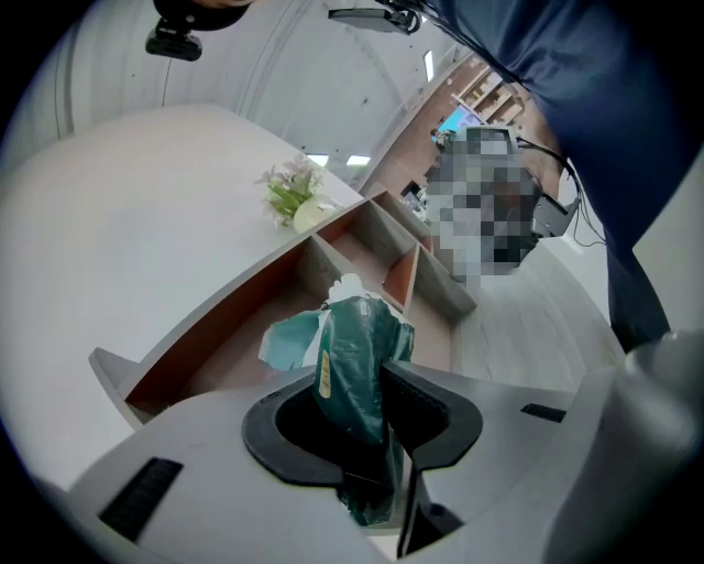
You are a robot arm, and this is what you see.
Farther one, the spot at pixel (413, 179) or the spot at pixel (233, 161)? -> spot at pixel (413, 179)
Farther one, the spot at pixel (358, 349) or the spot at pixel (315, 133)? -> spot at pixel (315, 133)
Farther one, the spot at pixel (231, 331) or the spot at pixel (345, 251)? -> spot at pixel (345, 251)
